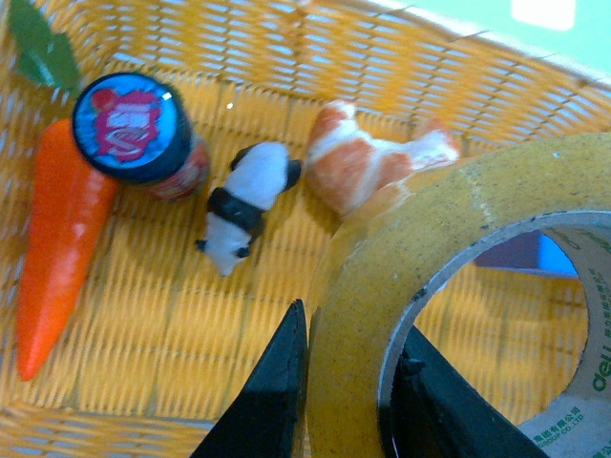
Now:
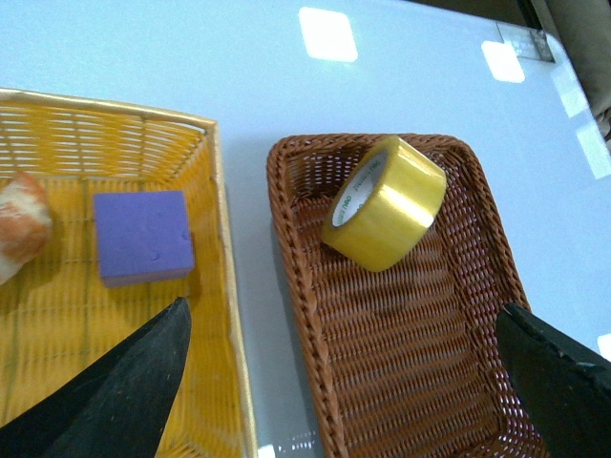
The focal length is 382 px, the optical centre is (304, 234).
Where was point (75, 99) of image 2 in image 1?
[530, 47]
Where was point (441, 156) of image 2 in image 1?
out of view
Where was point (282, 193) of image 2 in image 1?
out of view
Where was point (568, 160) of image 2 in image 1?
out of view
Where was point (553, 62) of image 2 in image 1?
out of view
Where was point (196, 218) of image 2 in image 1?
hidden
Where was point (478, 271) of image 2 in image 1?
out of view
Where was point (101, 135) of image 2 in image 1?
[520, 94]
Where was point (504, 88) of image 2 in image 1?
out of view
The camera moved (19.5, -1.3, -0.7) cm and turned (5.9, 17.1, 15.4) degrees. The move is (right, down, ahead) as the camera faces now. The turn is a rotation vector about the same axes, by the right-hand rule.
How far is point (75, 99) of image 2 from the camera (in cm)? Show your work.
In image 1: (530, 47)
Lens distortion: small
With the camera's turn undone = (530, 47) rotated by (-5.9, -17.1, -15.4) degrees = (348, 77)
Parallax in x = 348 − 75 = 273 px
Pixels from centre = 348 − 304 = 44 px
Depth = (focal length × move right − pixels from centre × move ahead) / parallax = (382 × 19.5 − 44 × (-0.7)) / 273 = (7449 − (-30.8)) / 273 = 7479.8 / 273 = 27.4 cm
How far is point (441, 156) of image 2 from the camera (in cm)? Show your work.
In image 1: out of view, so can't triangulate
Depth by eye ≈ 42.6 cm
